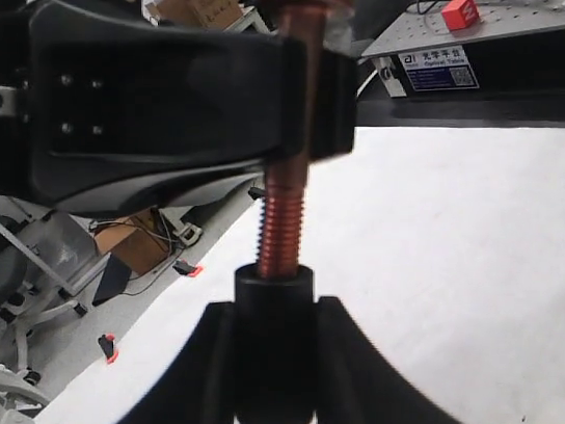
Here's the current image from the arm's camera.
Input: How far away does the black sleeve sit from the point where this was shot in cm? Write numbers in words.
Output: eleven centimetres
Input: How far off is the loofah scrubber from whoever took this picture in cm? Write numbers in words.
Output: loofah scrubber not visible
